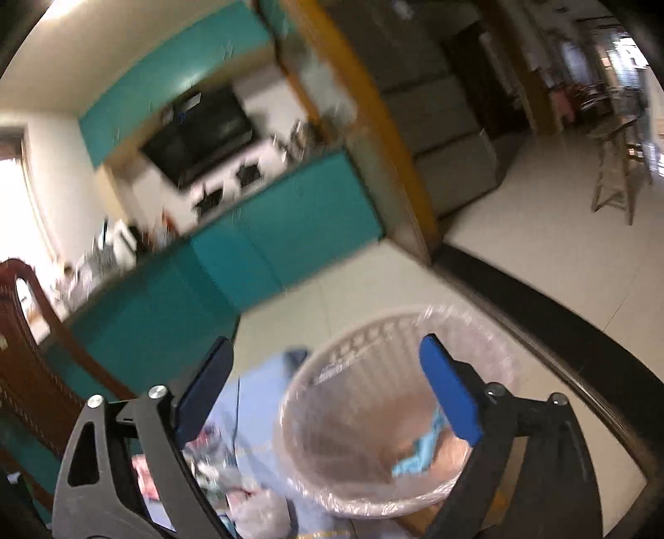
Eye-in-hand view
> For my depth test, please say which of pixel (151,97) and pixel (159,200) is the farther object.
pixel (159,200)
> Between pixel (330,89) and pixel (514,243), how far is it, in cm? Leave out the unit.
145
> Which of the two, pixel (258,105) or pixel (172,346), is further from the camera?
pixel (258,105)
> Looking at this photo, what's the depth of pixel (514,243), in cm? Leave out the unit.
112
